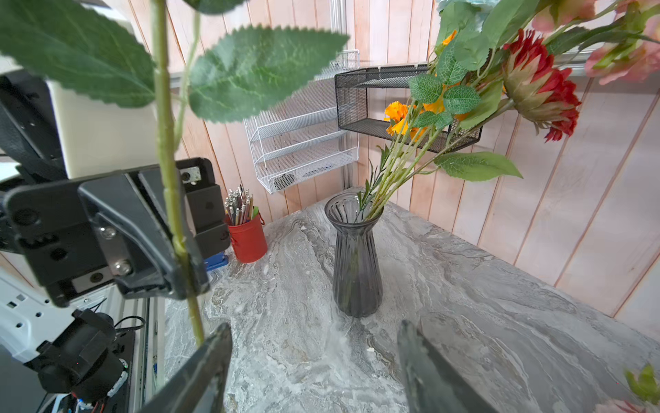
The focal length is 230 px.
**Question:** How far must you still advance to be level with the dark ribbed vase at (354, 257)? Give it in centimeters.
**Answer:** 25.7 centimeters

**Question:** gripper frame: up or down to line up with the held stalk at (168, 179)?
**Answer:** up

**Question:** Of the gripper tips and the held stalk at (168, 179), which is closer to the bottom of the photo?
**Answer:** the gripper tips

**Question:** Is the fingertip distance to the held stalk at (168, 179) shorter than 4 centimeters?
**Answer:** no

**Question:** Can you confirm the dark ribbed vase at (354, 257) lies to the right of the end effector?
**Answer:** yes

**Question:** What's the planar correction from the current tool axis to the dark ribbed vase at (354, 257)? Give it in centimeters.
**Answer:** right: 6.3 centimeters, then down: 16.8 centimeters

